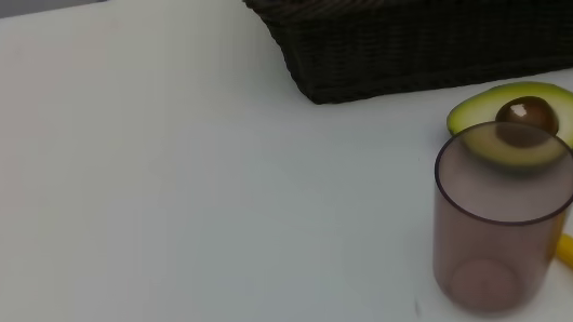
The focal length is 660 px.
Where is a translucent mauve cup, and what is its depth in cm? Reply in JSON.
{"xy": [506, 231], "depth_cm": 30.1}
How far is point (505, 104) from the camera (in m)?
0.426
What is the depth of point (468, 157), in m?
0.332
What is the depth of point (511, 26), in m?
0.450
